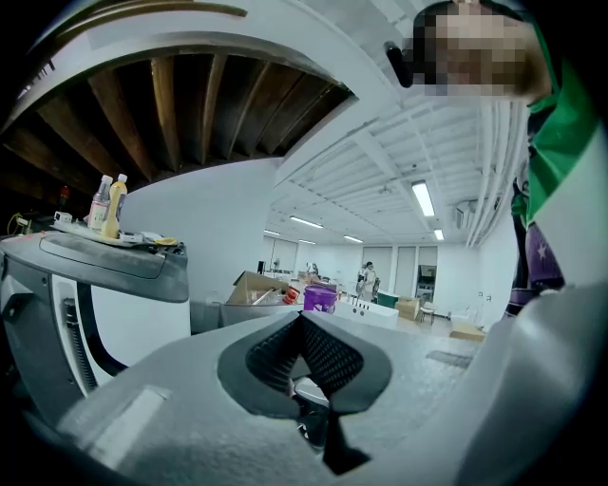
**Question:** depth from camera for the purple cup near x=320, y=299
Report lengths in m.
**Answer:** About 0.619 metres

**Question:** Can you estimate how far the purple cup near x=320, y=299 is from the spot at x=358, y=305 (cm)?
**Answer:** About 287.3 centimetres

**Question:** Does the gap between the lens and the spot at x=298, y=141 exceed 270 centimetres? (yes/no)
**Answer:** No

